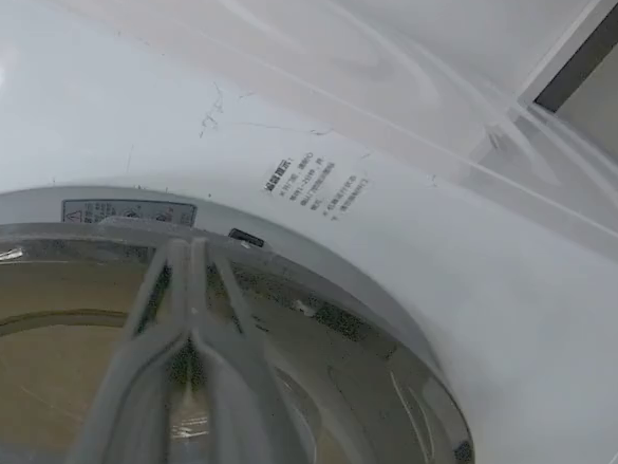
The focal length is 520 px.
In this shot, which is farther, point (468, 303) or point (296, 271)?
point (468, 303)

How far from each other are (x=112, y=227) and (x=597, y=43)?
75.5 centimetres

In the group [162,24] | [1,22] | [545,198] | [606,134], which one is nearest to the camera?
[1,22]

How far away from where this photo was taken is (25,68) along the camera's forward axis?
0.220 m

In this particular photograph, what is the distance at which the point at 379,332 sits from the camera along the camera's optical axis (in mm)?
276

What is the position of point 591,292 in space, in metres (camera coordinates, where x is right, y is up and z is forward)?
(0.160, -0.035, 0.345)

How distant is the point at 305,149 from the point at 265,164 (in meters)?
0.021

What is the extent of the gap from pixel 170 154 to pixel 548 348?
0.889 feet

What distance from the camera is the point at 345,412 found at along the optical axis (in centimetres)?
33.2

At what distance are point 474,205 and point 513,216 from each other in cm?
2.4

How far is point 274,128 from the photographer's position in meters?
0.255

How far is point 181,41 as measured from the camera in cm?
24.2

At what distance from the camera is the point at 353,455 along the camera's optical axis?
0.362m

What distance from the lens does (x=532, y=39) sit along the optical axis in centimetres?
76.9

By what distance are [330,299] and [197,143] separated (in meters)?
0.100

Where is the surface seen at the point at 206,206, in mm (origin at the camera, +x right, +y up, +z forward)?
(-54, 14, 275)

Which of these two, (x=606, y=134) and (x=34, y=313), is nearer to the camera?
(x=34, y=313)

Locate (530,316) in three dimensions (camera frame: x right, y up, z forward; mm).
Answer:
(130, -51, 352)

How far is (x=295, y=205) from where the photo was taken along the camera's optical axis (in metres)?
0.282

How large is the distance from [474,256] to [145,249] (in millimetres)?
183

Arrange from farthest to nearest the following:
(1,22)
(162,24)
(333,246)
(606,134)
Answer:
(606,134)
(333,246)
(162,24)
(1,22)

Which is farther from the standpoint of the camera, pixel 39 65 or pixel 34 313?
pixel 34 313

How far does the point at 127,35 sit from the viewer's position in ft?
0.722
